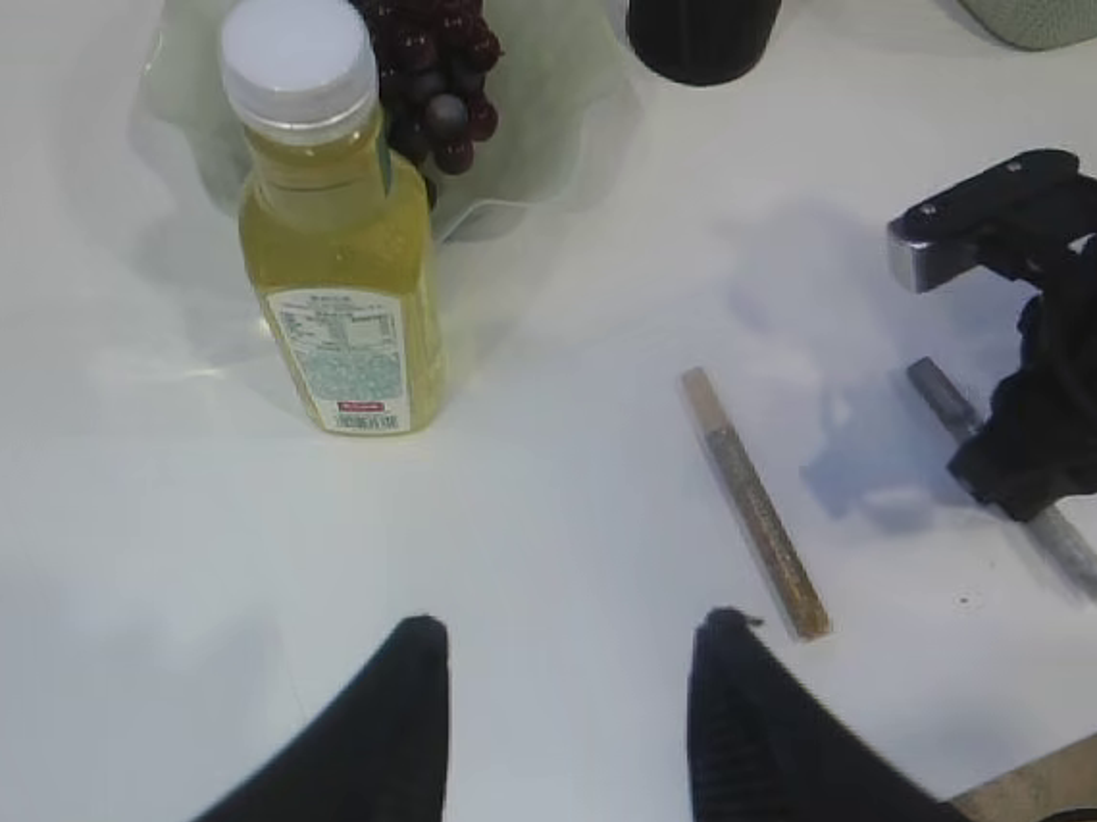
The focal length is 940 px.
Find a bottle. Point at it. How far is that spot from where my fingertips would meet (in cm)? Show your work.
Where the fingertips would meet: at (570, 679), depth ≈ 12.0 cm
Bottle: at (335, 235), depth ≈ 29.7 cm
Forward = object depth - fingertip depth = 29.7 - 12.0 = 17.7 cm
Right of the fingertips ≈ -7.0 cm
Down from the fingertips ≈ -9.3 cm
Total distance = sqrt(forward^2 + right^2 + down^2) = sqrt(17.7^2 + (-7.0)^2 + (-9.3)^2) = 21.2 cm
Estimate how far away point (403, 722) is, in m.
0.090
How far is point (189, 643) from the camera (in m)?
0.383
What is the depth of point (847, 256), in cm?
47.8
